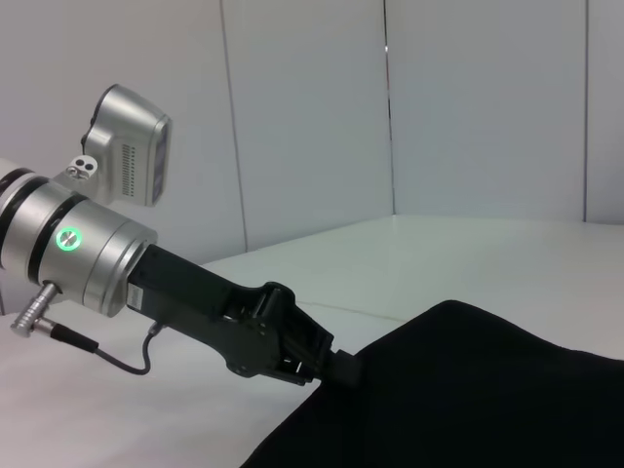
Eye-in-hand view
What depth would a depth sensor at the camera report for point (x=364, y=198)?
1229 millimeters

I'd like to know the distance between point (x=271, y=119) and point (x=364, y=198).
284 millimeters

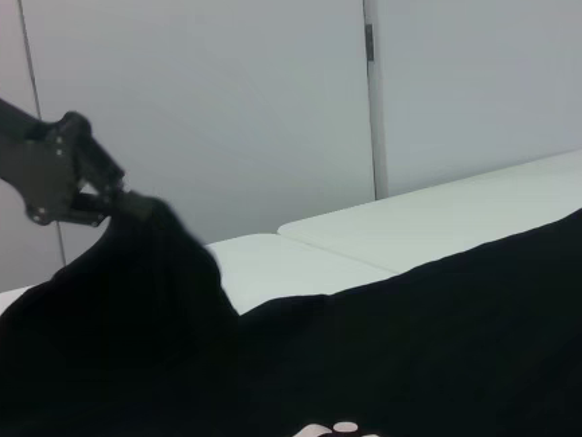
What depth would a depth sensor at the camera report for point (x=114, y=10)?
899 millimeters

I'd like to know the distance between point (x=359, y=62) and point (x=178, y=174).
257 millimeters

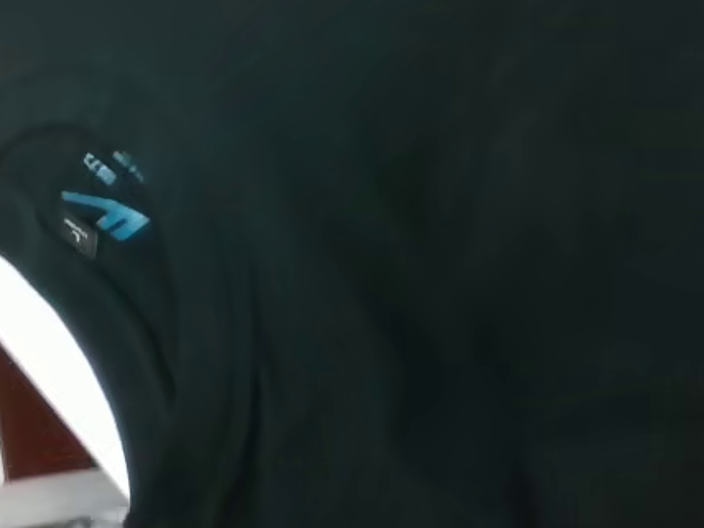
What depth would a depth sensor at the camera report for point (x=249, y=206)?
292 millimeters

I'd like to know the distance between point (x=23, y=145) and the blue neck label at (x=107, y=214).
50 millimeters

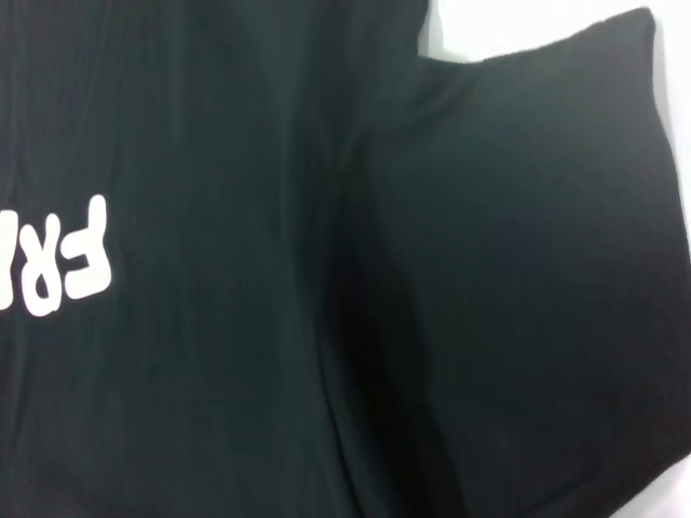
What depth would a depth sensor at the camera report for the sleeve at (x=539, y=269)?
194 millimeters

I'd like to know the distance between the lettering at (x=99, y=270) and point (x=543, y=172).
211 millimeters

